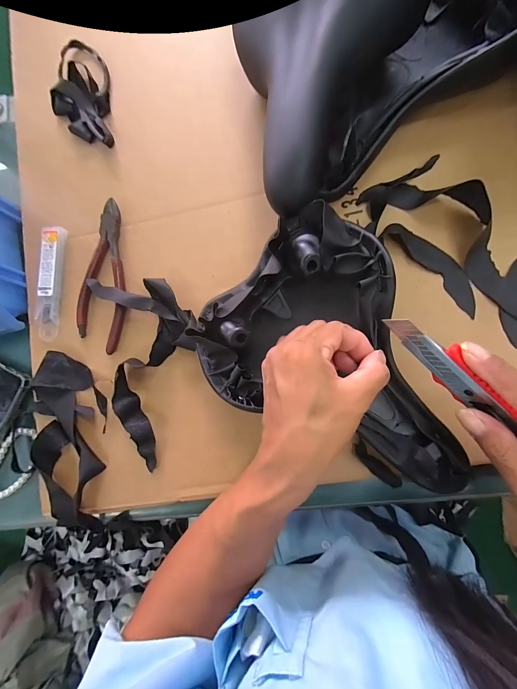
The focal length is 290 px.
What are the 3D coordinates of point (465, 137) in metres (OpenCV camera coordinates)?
(0.213, -0.214, 0.297)

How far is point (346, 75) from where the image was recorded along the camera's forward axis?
24.1 centimetres

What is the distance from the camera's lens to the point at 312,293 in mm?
256

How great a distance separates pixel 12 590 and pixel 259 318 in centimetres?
131.0

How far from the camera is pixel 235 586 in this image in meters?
0.188

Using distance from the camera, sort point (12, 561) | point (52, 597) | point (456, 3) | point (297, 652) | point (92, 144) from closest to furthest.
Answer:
point (297, 652), point (456, 3), point (92, 144), point (52, 597), point (12, 561)

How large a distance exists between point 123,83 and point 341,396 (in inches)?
17.36

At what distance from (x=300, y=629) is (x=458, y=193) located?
37.8 cm

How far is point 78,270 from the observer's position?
1.053ft

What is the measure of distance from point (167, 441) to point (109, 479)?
0.244ft

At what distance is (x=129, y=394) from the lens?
29.1cm

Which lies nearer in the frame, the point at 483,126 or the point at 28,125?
the point at 483,126

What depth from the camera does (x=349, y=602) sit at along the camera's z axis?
182mm

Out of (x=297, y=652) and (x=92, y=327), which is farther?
(x=92, y=327)

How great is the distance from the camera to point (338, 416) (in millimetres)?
172

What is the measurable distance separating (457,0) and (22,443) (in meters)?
0.619

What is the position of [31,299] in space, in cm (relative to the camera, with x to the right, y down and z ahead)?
(-25.8, -5.2, 32.7)

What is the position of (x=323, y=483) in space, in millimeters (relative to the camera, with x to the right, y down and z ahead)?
(66, 141, 293)

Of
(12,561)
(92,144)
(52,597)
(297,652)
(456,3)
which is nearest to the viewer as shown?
(297,652)

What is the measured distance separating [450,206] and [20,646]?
1469 millimetres

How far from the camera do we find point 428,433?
0.222 meters

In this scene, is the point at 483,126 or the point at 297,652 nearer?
the point at 297,652

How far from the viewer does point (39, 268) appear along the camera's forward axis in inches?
12.63
